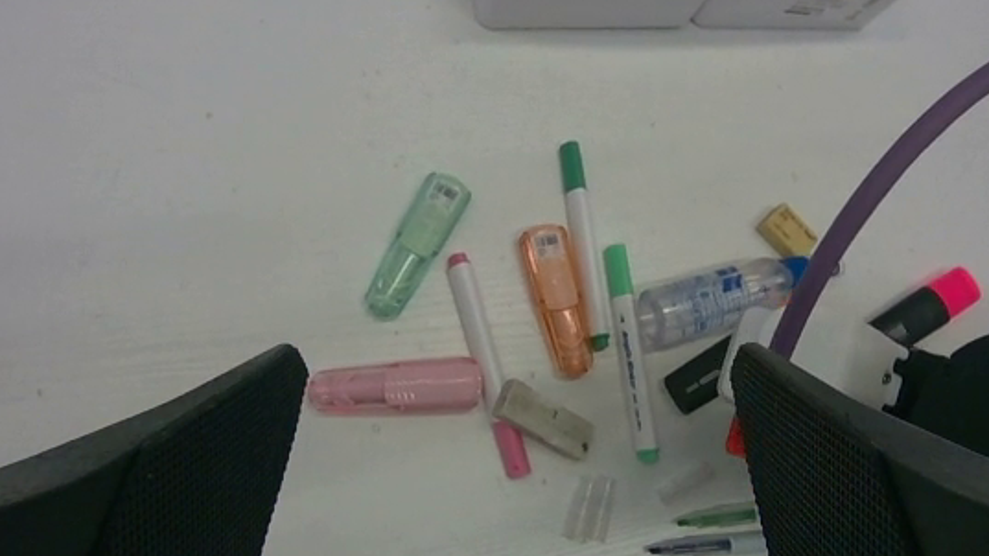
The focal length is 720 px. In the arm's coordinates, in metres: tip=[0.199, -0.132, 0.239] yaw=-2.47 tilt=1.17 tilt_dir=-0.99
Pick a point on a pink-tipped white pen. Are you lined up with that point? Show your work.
Pink-tipped white pen: at (461, 278)
Going straight down, the gripper lands at: (423, 463)
Error right in the picture ≈ 0.014 m
Error up in the picture ≈ 0.096 m
Picture right, in the arm's axes = (cos(yaw), sin(yaw)) = (cos(-2.47), sin(-2.47)) = (-0.783, -0.622)
Picture up, in the arm's axes = (-sin(yaw), cos(yaw)) = (0.622, -0.783)
Move = error right × picture right + error up × picture up = 0.014 × (-0.783, -0.622) + 0.096 × (0.622, -0.783) = (0.049, -0.084) m
New position = tip + move = (0.199, -0.132) + (0.049, -0.084) = (0.248, -0.216) m
Distance to move = √(0.049² + (-0.084)²) = 0.097 m
Lined up (within 0.02 m)? 0.097 ≥ 0.02, so no
